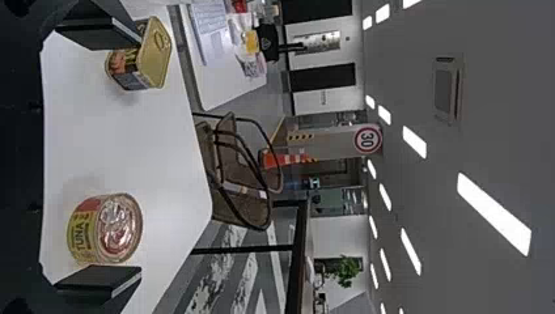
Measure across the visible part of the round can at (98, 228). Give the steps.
Physical size ≈ 7.7 cm
Edge pixels: (68, 228), (142, 228)
Size in pixels = 142 - 68 = 74 px
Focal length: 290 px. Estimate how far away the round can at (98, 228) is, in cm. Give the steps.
Depth = focal length × physical size / size in pixels = 290 × 7.7 / 74 = 30.2 cm
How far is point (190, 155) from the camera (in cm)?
55.9
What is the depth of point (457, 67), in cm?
324.1
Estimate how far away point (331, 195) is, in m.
9.302
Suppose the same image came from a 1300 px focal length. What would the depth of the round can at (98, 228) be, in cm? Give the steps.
Depth = focal length × physical size / size in pixels = 1300 × 7.7 / 74 = 135.3 cm
